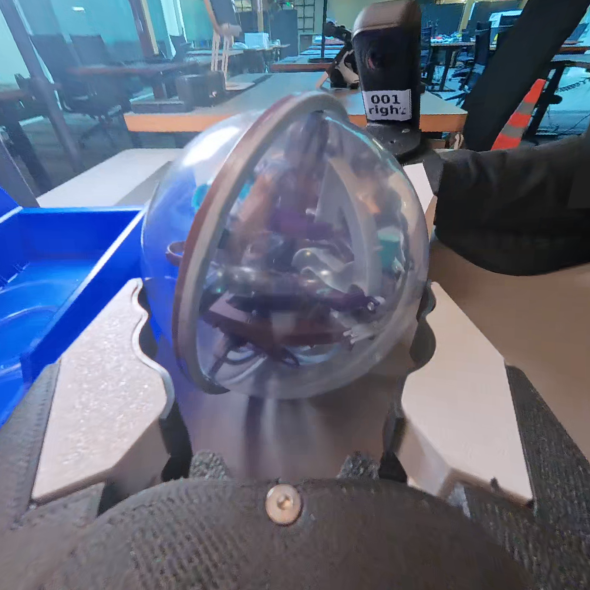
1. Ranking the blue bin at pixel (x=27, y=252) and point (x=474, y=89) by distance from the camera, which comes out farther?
point (x=474, y=89)
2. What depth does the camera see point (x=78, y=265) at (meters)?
0.329 m
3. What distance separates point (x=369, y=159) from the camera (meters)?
0.123 m
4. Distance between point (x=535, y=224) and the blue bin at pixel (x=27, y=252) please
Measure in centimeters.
56.2 cm
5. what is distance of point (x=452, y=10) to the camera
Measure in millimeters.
5165 mm
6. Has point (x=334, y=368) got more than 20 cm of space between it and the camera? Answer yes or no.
no
